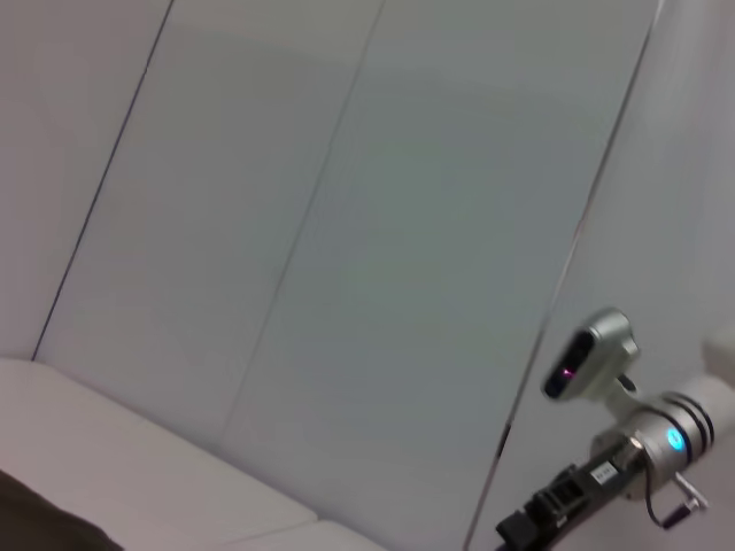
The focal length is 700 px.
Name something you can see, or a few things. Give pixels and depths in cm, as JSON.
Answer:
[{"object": "shirt", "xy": [35, 522], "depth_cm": 56.9}, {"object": "pale panelled wall", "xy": [346, 230], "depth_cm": 93.0}]

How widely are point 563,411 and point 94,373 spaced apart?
0.660 metres

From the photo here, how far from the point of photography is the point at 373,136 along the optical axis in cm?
93.9

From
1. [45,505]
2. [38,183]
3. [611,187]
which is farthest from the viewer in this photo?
[38,183]

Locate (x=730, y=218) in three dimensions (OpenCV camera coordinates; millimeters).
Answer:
(405, -66, 771)

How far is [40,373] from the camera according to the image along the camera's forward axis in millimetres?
1016

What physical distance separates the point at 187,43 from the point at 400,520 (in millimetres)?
756

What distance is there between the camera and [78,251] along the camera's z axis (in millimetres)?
1079

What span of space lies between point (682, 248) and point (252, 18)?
2.215ft

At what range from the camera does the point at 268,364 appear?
0.936m

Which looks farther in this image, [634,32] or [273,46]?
[273,46]

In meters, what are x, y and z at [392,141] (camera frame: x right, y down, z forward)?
(0.043, -0.183, 0.929)

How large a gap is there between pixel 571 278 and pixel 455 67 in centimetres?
31.7

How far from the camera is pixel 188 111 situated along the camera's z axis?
1.051 metres

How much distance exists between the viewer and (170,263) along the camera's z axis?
1.016m

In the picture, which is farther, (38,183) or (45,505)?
(38,183)

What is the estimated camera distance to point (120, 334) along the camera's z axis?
3.367 feet

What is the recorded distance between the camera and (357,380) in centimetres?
88.8
